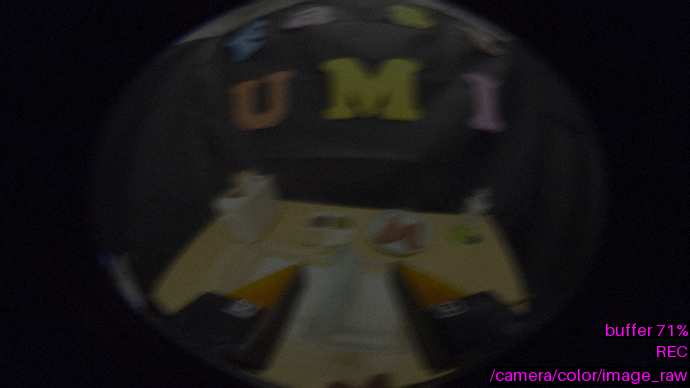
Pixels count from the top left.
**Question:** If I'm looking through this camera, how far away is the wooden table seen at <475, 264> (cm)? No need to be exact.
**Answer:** 38

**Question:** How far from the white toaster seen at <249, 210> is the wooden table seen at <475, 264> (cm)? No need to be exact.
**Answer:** 70

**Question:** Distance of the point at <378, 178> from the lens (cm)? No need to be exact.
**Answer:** 70

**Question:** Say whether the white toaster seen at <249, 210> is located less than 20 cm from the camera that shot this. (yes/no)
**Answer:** No.

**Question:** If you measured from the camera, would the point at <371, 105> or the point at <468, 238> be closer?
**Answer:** point at <468, 238>

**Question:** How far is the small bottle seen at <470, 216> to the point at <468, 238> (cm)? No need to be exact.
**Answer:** 10

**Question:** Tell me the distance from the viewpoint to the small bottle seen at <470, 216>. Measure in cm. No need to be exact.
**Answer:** 41

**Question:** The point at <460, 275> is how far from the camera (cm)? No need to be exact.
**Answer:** 35

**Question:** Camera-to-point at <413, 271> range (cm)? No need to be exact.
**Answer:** 12

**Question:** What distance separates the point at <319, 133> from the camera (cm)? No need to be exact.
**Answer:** 63

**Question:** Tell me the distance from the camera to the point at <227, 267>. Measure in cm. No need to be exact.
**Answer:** 37

